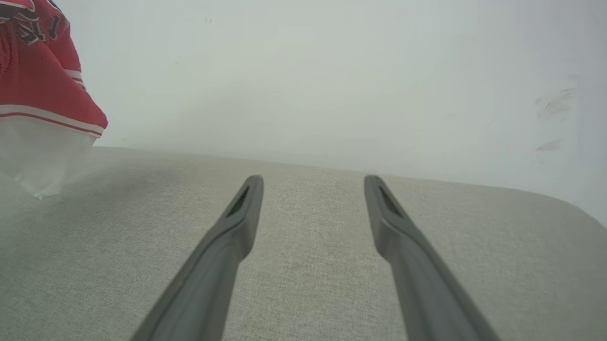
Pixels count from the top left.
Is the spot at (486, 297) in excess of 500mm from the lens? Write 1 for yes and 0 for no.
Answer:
0
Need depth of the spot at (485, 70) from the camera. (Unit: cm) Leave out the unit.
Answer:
48.2
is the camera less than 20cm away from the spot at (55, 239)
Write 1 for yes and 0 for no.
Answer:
0
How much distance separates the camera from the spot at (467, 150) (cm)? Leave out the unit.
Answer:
55.7
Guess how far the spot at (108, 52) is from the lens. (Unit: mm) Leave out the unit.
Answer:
652
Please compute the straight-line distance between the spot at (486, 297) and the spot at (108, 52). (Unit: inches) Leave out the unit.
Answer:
36.0
